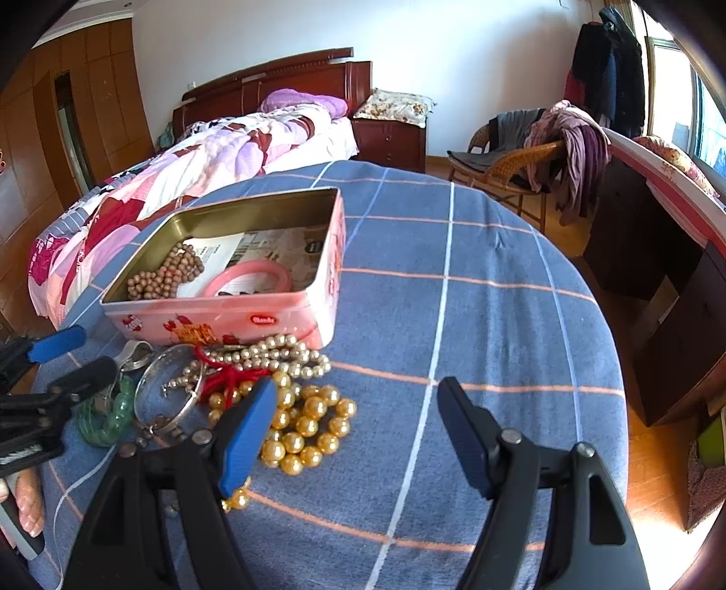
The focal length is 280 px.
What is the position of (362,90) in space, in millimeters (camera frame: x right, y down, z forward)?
(59, -1589, 1554)

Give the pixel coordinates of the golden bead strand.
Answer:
(304, 431)

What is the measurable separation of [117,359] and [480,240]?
0.315 meters

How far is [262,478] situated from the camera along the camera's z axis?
0.117m

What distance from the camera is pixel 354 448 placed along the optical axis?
127mm

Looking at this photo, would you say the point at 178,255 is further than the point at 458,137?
No

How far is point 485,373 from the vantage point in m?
0.146

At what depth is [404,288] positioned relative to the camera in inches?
7.92

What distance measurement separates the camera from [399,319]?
183 mm

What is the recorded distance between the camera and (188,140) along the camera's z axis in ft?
3.404

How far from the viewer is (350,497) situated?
0.109 meters

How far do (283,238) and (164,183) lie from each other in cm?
72.2

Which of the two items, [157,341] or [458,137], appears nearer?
[157,341]

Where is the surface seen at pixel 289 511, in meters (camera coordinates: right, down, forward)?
(-0.031, 0.096, 0.104)

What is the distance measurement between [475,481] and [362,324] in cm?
12.9

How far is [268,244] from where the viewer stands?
0.262m

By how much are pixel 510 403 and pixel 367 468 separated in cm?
8.4

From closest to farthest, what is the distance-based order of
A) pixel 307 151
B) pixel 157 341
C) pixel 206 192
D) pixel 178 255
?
pixel 157 341 → pixel 178 255 → pixel 206 192 → pixel 307 151
